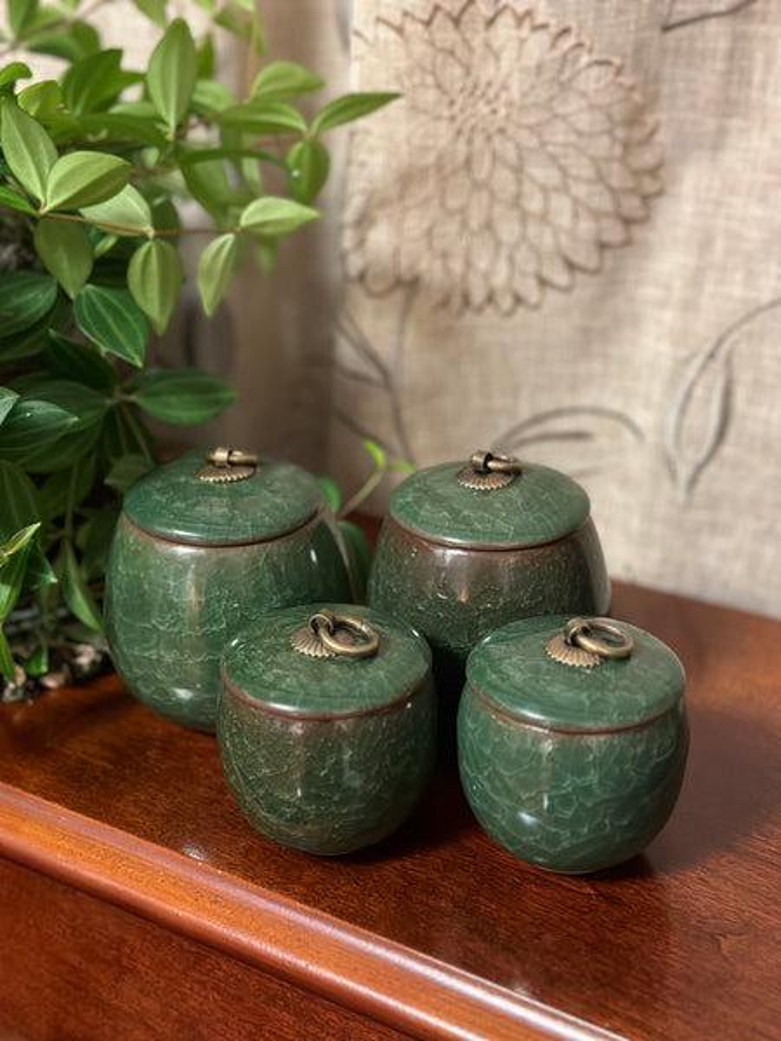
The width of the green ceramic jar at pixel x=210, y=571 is 94 mm.
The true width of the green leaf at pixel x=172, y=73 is 20 mm.
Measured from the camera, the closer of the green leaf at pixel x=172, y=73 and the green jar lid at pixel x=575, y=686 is the green jar lid.
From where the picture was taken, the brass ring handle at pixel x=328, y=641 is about 612 mm away.
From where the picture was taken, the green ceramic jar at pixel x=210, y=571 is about 658 mm away.
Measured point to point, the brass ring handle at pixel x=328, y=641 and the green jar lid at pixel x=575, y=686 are 90 mm apart.
